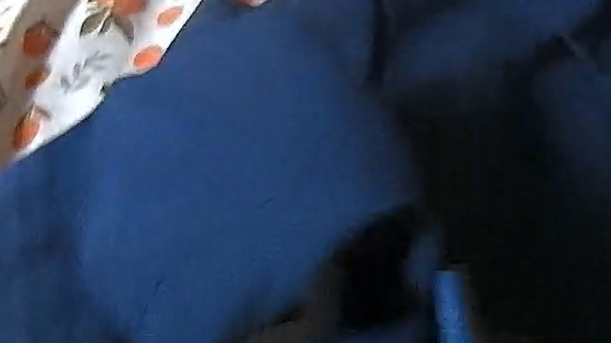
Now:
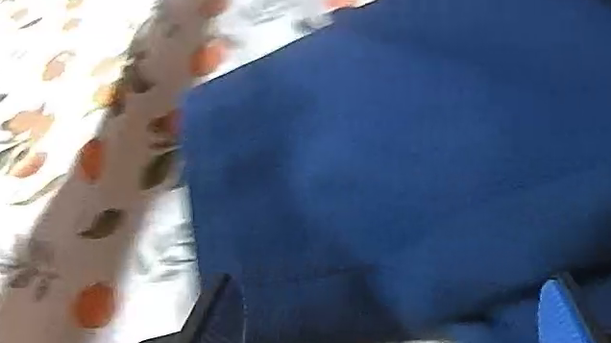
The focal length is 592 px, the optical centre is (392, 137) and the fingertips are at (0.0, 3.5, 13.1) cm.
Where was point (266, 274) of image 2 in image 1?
out of view
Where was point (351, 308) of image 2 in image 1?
out of view
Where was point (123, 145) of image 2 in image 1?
out of view
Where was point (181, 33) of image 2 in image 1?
[7, 107]
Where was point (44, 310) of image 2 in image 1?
out of view
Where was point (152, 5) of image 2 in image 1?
out of view
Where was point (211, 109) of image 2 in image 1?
[15, 189]
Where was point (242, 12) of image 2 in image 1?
[58, 79]
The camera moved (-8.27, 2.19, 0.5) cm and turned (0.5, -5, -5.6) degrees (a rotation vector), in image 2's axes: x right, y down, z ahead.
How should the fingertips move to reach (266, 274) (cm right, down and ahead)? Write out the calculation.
In image 1: out of view, so can't triangulate
Depth by eye ≈ 20.4 cm
Right of the camera ≈ -4.5 cm
Down from the camera ≈ 4.9 cm
From the fingertips = (right, down, depth) - fingertips = (-4.5, 4.9, 20.4) - (0.0, 3.5, 13.1) = (-4.5, 1.4, 7.3) cm
If I closed now, would that point be between the fingertips? no
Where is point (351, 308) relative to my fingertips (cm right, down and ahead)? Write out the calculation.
In image 1: out of view, so can't triangulate
Depth by eye ≈ 19.5 cm
Right of the camera ≈ -1.4 cm
Down from the camera ≈ 5.8 cm
From the fingertips = (right, down, depth) - fingertips = (-1.4, 5.8, 19.5) - (0.0, 3.5, 13.1) = (-1.4, 2.3, 6.4) cm
If I closed now, would that point be between the fingertips? no
